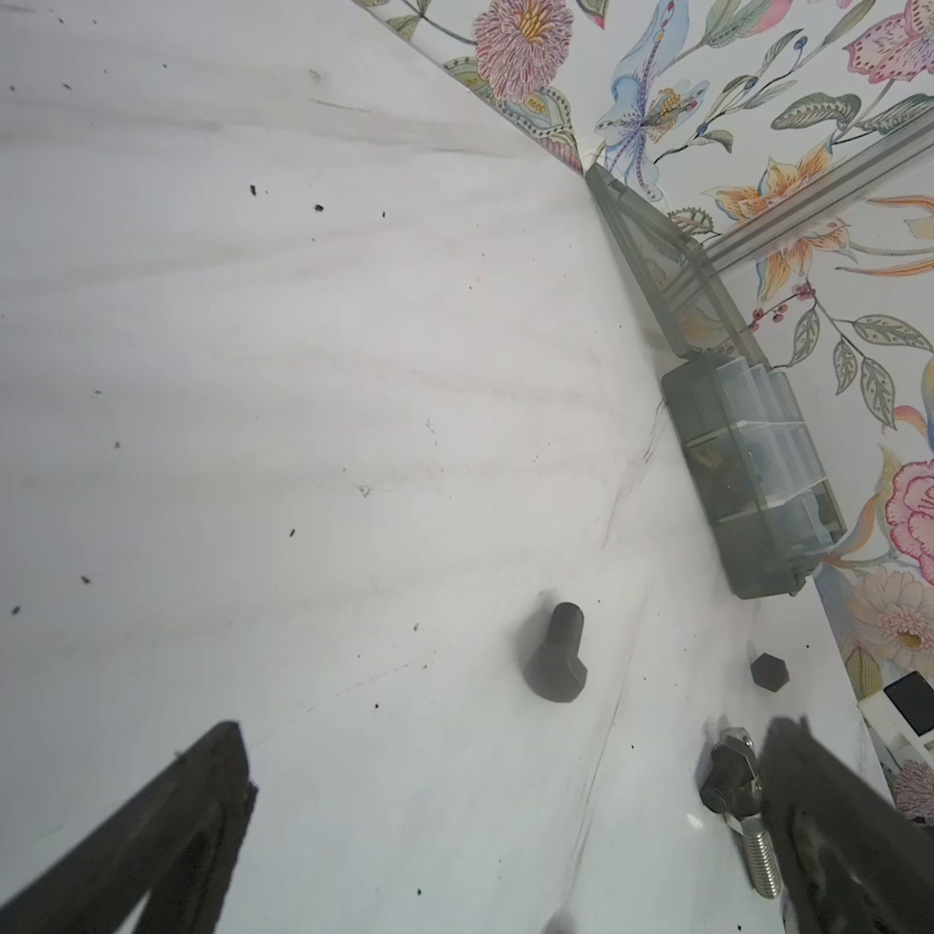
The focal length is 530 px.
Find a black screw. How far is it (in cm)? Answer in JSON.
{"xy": [553, 669], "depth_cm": 22.5}
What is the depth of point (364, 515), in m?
0.20
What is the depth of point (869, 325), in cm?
67.4
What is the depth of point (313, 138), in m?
0.25
